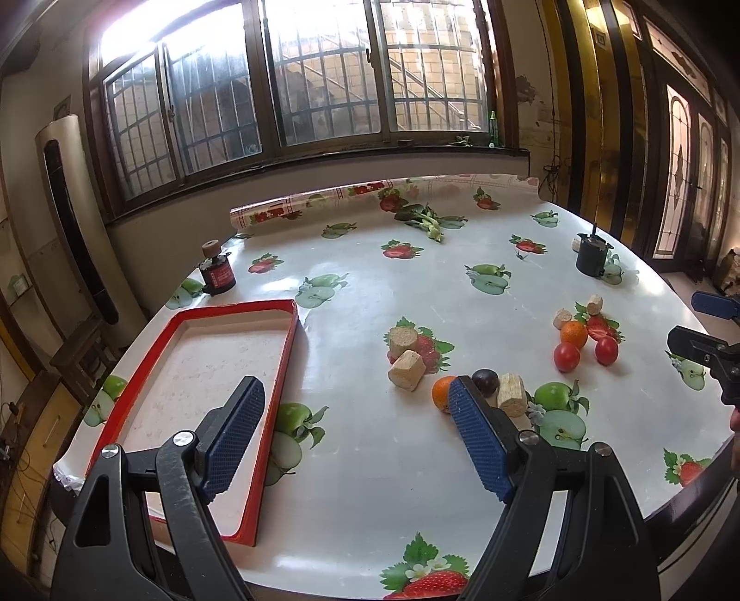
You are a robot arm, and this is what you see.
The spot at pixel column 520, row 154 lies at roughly 120.1 cm from the camera.
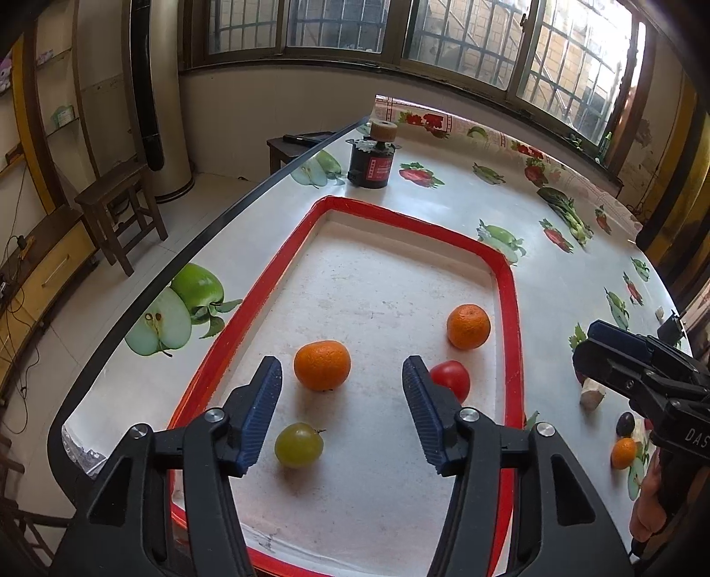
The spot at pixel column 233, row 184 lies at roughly 172.3 cm from the camera.
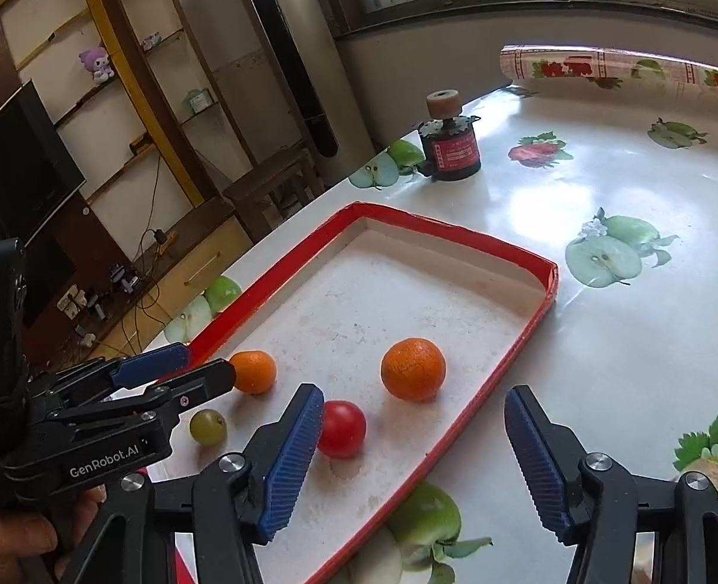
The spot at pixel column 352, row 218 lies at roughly 33.8 cm from the camera.
